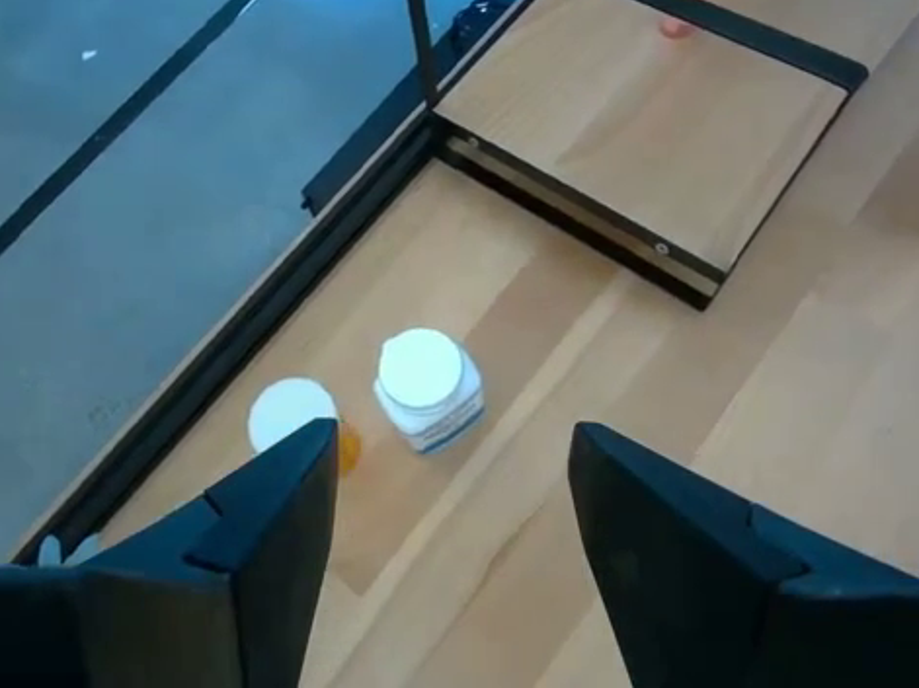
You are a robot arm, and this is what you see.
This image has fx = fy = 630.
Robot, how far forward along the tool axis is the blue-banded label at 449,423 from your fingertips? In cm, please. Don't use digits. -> Nineteen centimetres
